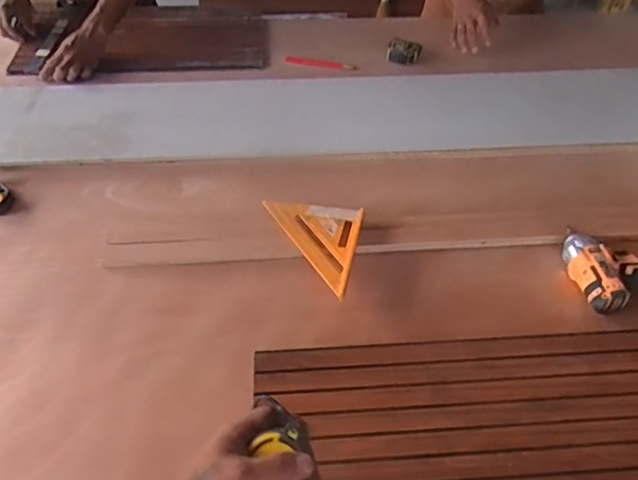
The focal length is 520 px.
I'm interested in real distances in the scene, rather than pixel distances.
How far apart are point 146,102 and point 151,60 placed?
13.89 inches

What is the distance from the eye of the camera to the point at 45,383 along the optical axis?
714 millimetres

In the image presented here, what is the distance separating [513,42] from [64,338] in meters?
1.183

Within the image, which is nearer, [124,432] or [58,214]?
[124,432]

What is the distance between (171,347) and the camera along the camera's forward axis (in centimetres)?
74.1

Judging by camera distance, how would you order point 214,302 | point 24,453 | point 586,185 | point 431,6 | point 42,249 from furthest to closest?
point 431,6 → point 586,185 → point 42,249 → point 214,302 → point 24,453

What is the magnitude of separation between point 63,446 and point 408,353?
0.463 metres

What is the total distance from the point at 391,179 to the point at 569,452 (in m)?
0.505

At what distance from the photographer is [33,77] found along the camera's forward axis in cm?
116.4

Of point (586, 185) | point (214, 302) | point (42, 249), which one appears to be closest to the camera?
point (214, 302)

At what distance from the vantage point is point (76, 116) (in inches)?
41.57

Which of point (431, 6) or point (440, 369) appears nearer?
point (440, 369)

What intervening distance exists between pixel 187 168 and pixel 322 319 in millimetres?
419

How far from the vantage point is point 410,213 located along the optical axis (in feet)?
2.973

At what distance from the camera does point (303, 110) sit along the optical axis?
1.178m

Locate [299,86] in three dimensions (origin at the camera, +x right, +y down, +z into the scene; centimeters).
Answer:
(-4.5, -34.5, 116.7)

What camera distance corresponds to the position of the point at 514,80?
3.754 feet

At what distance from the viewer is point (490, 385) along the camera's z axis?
0.670 m

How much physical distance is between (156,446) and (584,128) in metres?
1.068

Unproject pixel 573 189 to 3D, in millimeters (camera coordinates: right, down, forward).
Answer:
(472, -93, 964)

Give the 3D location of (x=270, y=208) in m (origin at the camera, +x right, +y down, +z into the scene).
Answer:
(-0.084, -0.055, 0.904)

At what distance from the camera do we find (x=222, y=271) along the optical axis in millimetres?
827

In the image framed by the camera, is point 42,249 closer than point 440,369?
No
